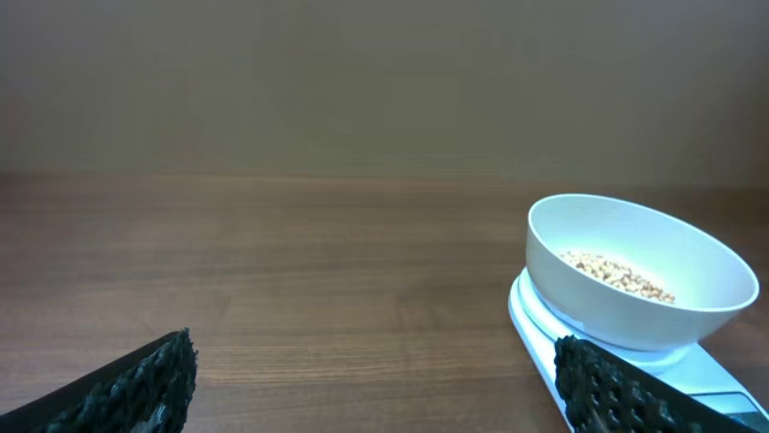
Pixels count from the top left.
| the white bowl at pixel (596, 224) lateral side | right |
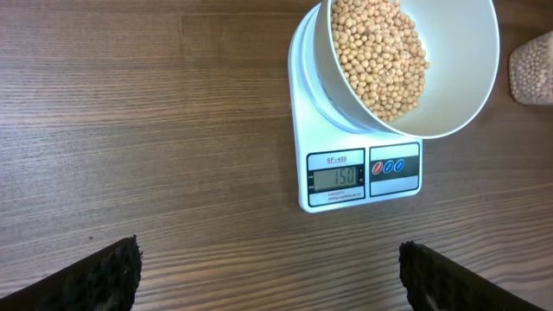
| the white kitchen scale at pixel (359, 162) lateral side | right |
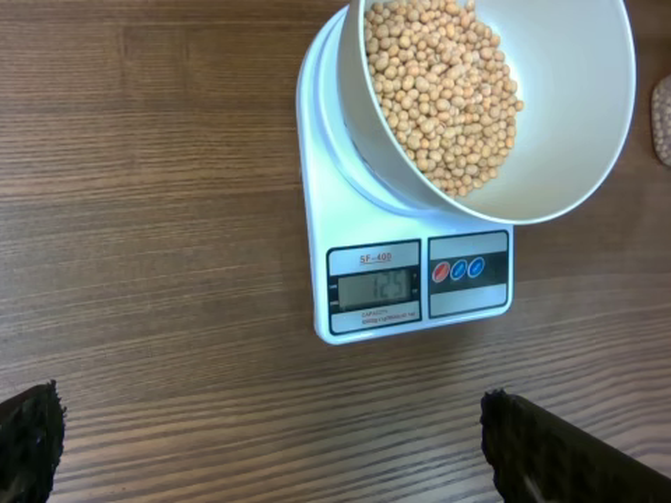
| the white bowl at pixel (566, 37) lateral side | right |
